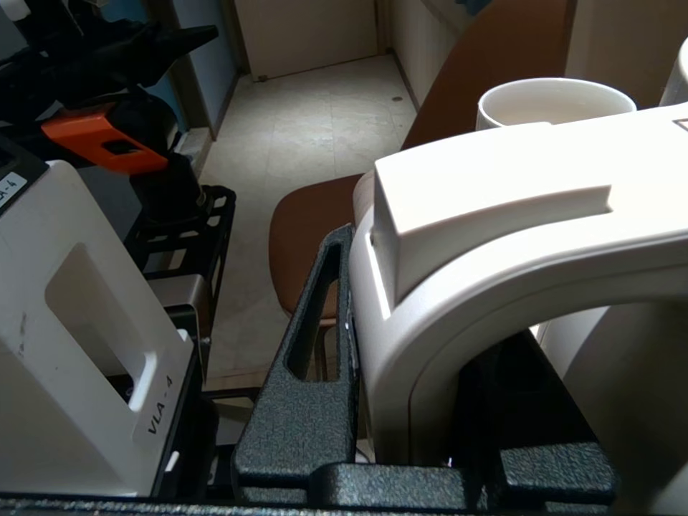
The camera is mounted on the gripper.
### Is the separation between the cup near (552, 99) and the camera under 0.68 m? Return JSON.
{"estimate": true}

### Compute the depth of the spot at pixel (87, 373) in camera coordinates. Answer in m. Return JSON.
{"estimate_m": 0.35}

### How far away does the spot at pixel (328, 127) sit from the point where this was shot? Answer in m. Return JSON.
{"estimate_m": 2.71}

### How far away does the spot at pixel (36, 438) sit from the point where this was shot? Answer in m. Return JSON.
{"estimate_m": 0.33}

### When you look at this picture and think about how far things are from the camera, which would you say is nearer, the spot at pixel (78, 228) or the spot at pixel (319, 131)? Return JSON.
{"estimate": "spot at pixel (78, 228)"}

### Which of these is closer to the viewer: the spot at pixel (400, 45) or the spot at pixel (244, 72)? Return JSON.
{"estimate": "spot at pixel (400, 45)"}

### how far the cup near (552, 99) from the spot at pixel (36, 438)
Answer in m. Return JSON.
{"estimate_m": 0.44}

